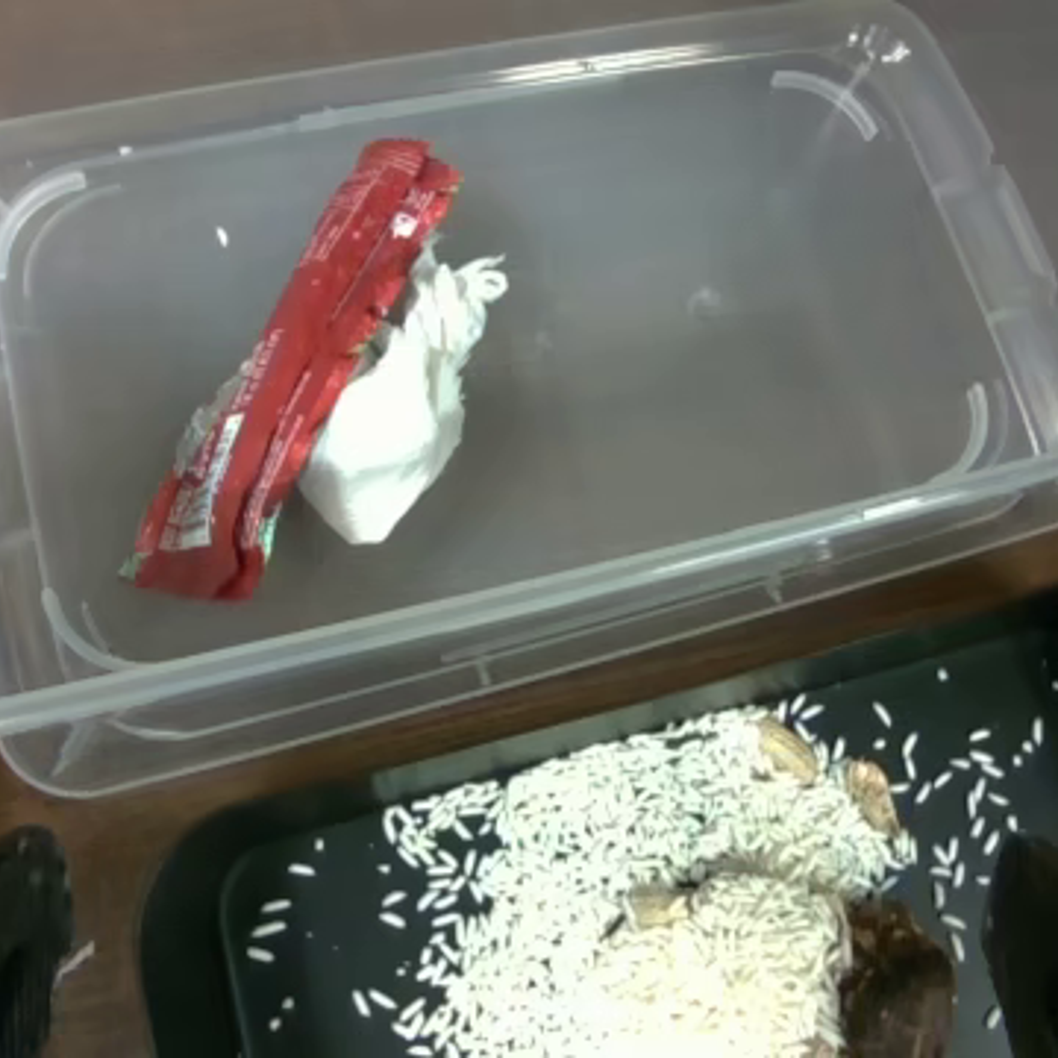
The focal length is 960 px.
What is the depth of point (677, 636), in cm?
25.6
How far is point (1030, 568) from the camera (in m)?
0.28
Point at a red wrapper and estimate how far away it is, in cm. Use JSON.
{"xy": [245, 451], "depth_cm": 21.1}
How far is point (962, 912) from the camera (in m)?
0.24
